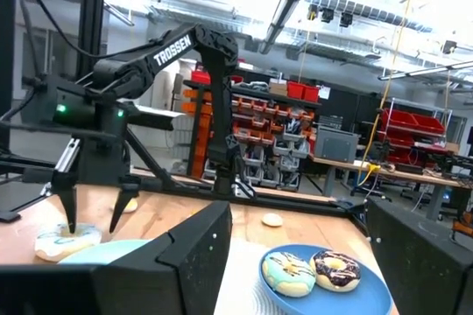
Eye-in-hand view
the plate at (x=367, y=300) less than 20 cm from the end effector fingertips
(Y/N) Answer: N
How far must the end effector move forward until its tips are level with the white-frosted donut at (x=57, y=243) in centimeters? Answer: 23.9 cm
Move the end effector until it points at the white-frosted donut at (x=57, y=243) — how far in each direction, sideways and vertical in centimeters? Answer: left: 32.0 cm, then down: 20.1 cm
